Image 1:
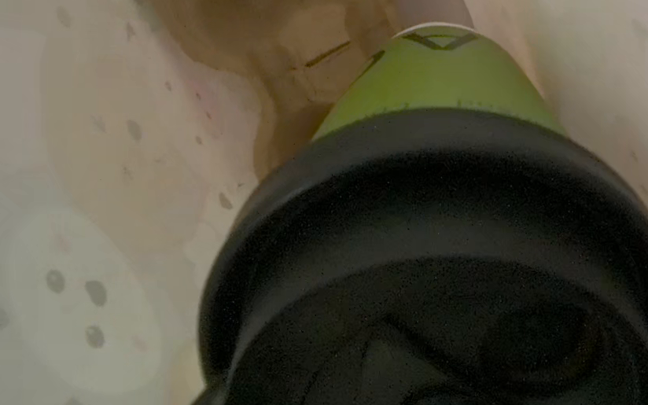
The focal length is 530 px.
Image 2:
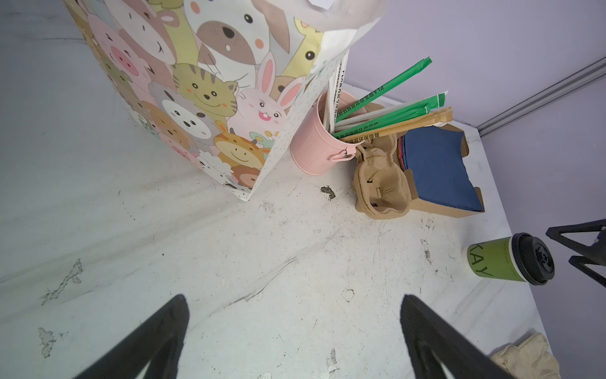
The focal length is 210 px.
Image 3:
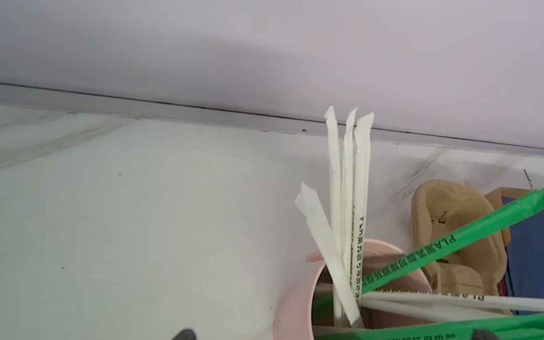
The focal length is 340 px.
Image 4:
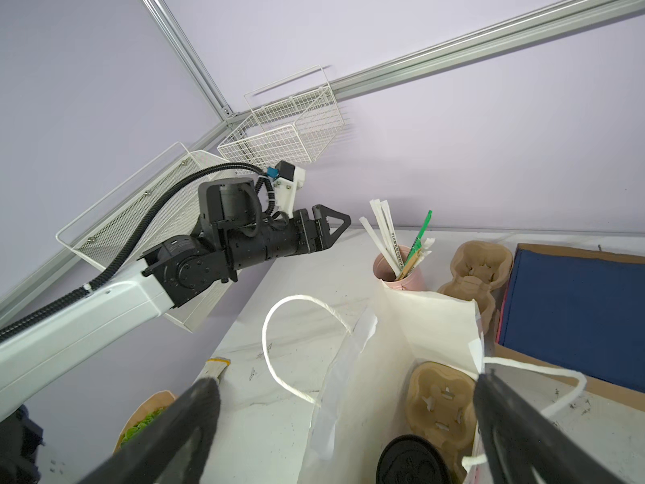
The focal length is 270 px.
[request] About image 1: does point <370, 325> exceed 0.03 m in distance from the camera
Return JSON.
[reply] {"value": true}
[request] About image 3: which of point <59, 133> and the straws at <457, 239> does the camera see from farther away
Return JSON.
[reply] {"value": "point <59, 133>"}
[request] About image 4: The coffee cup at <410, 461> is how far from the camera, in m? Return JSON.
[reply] {"value_m": 0.321}
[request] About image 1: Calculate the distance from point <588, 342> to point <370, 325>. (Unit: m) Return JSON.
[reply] {"value_m": 0.032}
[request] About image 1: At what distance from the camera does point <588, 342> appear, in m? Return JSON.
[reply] {"value_m": 0.076}
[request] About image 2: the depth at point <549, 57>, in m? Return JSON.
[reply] {"value_m": 0.504}
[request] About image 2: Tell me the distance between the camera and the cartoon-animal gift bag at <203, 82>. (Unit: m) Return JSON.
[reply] {"value_m": 0.158}
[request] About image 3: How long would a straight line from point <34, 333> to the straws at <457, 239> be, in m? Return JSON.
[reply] {"value_m": 0.308}
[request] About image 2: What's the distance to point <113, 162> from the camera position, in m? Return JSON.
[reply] {"value_m": 0.294}
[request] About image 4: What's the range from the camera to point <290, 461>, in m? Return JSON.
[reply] {"value_m": 0.508}
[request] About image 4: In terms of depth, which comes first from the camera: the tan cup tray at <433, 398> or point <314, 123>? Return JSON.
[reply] {"value": "tan cup tray at <433, 398>"}
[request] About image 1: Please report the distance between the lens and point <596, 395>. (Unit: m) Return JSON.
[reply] {"value_m": 0.080}
